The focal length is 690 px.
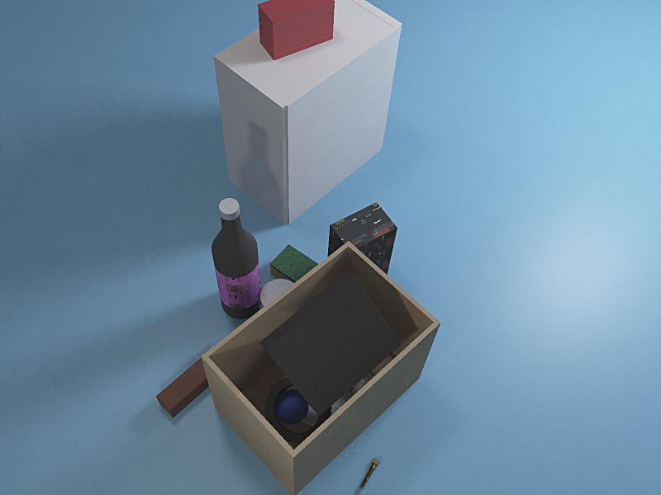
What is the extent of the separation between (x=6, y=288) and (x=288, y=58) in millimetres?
677

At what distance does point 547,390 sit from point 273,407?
1.624ft

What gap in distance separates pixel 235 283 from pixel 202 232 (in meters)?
0.251

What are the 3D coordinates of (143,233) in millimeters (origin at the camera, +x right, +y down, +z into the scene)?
(-372, -29, 1377)

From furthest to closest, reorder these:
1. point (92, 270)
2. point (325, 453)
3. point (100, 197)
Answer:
point (100, 197), point (92, 270), point (325, 453)

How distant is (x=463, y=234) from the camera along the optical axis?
1409mm

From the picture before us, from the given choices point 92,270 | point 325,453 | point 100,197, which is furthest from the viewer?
point 100,197

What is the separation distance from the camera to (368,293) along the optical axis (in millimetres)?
1167

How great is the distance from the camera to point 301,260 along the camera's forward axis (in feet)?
4.311

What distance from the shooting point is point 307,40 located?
118.9 cm

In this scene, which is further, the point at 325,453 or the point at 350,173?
the point at 350,173

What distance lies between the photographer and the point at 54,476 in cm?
111.5

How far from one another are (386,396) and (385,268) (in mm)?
274

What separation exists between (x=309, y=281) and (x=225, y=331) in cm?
25.4

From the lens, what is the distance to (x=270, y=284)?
3.935 feet

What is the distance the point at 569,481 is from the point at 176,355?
2.309 ft

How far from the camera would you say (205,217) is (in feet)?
4.608

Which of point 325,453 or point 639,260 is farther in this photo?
point 639,260

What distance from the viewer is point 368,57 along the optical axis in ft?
4.024

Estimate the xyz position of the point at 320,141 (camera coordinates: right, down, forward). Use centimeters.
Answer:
(-1.9, -19.7, 128.5)

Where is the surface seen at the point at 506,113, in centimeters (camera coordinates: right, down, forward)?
(40.7, -31.0, 160.1)

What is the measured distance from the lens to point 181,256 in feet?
4.431
